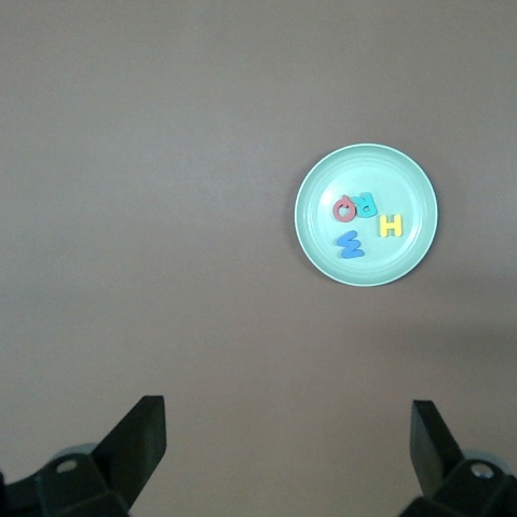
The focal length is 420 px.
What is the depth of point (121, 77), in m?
0.617
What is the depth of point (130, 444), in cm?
12.2
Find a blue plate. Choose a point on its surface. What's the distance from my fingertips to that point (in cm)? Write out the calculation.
Where the fingertips would meet: pixel (289, 420), depth ≈ 16.4 cm
Blue plate: pixel (366, 204), depth ≈ 60.5 cm
Ahead = object depth − fingertip depth = 60.5 − 16.4 = 44.1 cm
Right of the fingertips ≈ 8.4 cm
Down from the fingertips ≈ -14.6 cm
Straight-line distance = √(ahead² + right² + down²) = √(44.1² + 8.4² + (-14.6)²) = 47.2 cm
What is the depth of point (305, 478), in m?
0.664
